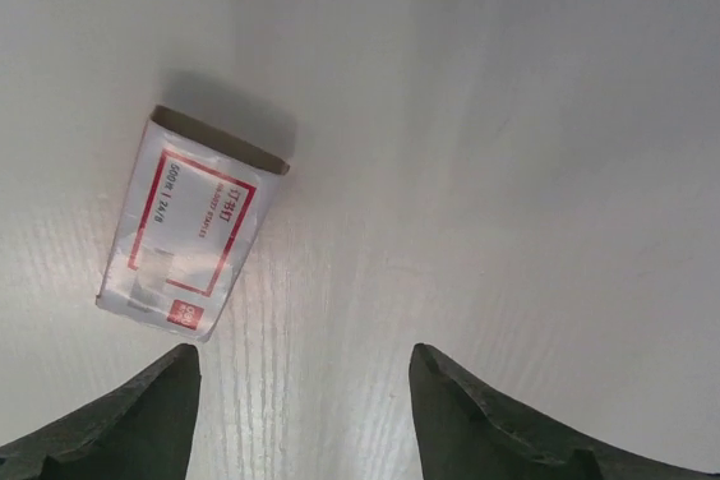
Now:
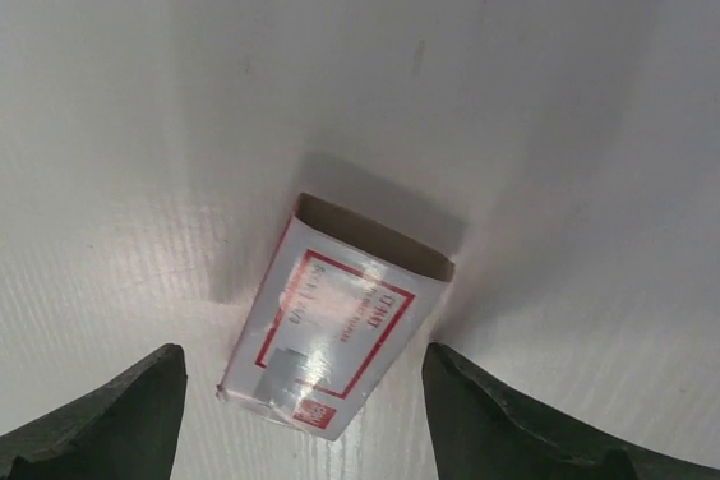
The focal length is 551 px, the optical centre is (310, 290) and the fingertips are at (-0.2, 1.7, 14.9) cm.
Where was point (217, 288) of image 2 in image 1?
[87, 193]
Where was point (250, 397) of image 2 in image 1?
[127, 303]
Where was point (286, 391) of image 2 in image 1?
[158, 293]
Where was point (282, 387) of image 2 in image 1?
[154, 289]
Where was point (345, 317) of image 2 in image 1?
[201, 213]
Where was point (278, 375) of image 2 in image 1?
[150, 277]
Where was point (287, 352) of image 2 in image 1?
[156, 253]
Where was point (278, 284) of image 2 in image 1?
[142, 186]
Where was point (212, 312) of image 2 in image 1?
[84, 216]
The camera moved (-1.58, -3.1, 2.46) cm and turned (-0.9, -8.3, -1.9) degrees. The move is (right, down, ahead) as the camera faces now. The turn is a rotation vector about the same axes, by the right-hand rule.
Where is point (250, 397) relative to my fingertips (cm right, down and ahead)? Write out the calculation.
Match in image 1: (127, 303)
Lens distortion: small
Corrected for the turn = (127, 303) rotated by (0.9, 8.3, 1.9) degrees = (212, 289)
Shift in y = 289 - 397 = -108 px
Pixels from centre = 289 - 290 = -1 px
Depth = (focal length * move down - pixels from centre * move ahead) / shift = (551 * (-3.1) - (-1) * 2.46) / (-108) = (-1708.1 - (-2.46)) / (-108) = -1705.64 / (-108) = 15.8 cm
Right of the camera = (x - centre x) * depth / focal length = (250 - 310) * 15.8 / 551 = -1.7 cm
Down from the camera = (y - centre y) * depth / focal length = (397 - 290) * 15.8 / 551 = 3.1 cm
Offset = (right, down, depth) - fingertips = (-1.7, 3.1, 15.8) - (-0.2, 1.7, 14.9) = (-1.5, 1.4, 0.9) cm
Is that point where the fingertips would close? maybe
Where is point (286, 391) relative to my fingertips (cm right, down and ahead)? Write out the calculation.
Match in image 1: (158, 293)
Lens distortion: small
Corrected for the turn = (158, 293) rotated by (0.9, 8.3, 1.9) degrees = (241, 281)
Shift in y = 281 - 391 = -110 px
Pixels from centre = 281 - 290 = -9 px
Depth = (focal length * move down - pixels from centre * move ahead) / shift = (551 * (-3.1) - (-9) * 2.46) / (-110) = (-1708.1 - (-22.14)) / (-110) = -1685.96 / (-110) = 15.3 cm
Right of the camera = (x - centre x) * depth / focal length = (286 - 310) * 15.3 / 551 = -0.7 cm
Down from the camera = (y - centre y) * depth / focal length = (391 - 290) * 15.3 / 551 = 2.8 cm
Offset = (right, down, depth) - fingertips = (-0.7, 2.8, 15.3) - (-0.2, 1.7, 14.9) = (-0.5, 1.1, 0.4) cm
Is that point where the fingertips would close? maybe
